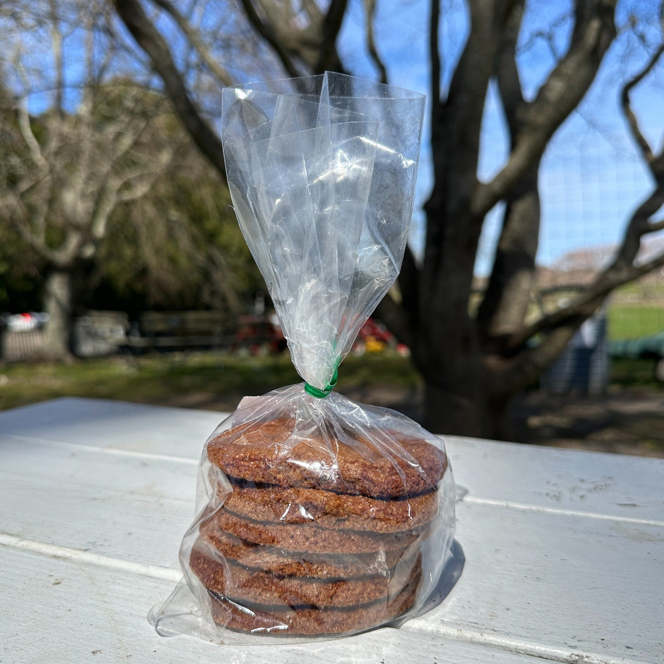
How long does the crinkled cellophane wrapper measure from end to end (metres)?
0.210
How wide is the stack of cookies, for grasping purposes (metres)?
0.089
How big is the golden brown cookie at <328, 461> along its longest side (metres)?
0.084
